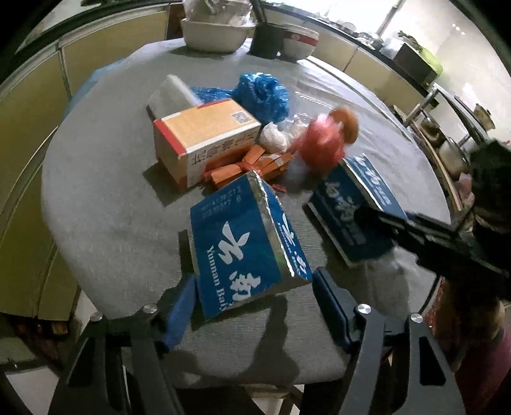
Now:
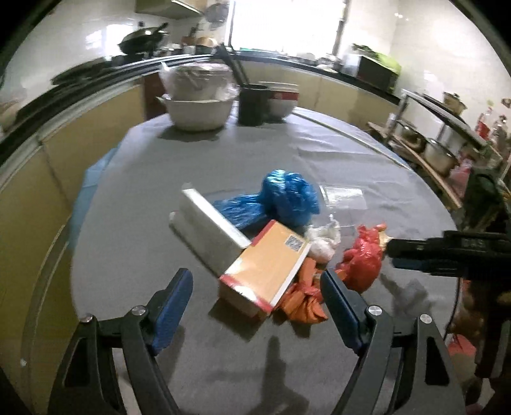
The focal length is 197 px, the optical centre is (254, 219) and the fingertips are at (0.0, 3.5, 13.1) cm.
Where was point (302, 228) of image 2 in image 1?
[264, 122]
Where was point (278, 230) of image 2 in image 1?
[230, 105]
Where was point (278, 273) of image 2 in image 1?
[209, 131]
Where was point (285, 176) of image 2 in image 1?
[259, 75]
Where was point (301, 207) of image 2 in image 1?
[265, 101]
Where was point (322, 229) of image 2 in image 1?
[283, 124]
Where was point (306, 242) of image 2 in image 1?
[255, 121]
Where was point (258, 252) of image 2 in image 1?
[201, 112]
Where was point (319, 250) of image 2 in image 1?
[272, 135]
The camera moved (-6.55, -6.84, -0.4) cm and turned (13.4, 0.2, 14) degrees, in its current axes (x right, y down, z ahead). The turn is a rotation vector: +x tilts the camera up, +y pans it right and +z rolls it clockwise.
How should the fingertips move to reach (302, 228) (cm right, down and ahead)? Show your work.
Same point in image 1: (264, 122)
Lens distortion: small
With the camera's turn undone = (264, 122) rotated by (-13.4, -0.2, -14) degrees = (246, 174)
Shift in x = 246 - 302 = -56 px
Pixels from centre = 246 - 254 = -8 px
Depth = (focal length × move right - pixels from centre × move ahead) / shift = (197 × (-6.55) - (-8) × (-0.4)) / (-56) = (-1290.35 - 3.2) / (-56) = -1293.55 / (-56) = 23.1 cm
Right of the camera = (x - centre x) × depth / focal length = (302 - 254) × 23.1 / 197 = 5.6 cm
Down from the camera = (y - centre y) × depth / focal length = (228 - 219) × 23.1 / 197 = 1.1 cm
Offset = (right, down, depth) - fingertips = (5.6, 1.1, 23.1) - (0.0, 3.5, 13.1) = (5.6, -2.4, 10.0) cm
Would the fingertips close on that exact spot? no
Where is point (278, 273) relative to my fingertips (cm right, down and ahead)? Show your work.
Same point in image 1: (209, 131)
Lens distortion: too large to triangulate
Depth ≈ 15.6 cm
Right of the camera ≈ 2.0 cm
Down from the camera ≈ 4.4 cm
Offset = (right, down, depth) - fingertips = (2.0, 4.4, 15.6) - (0.0, 3.5, 13.1) = (2.0, 0.9, 2.5) cm
Would the fingertips close on that exact spot? no
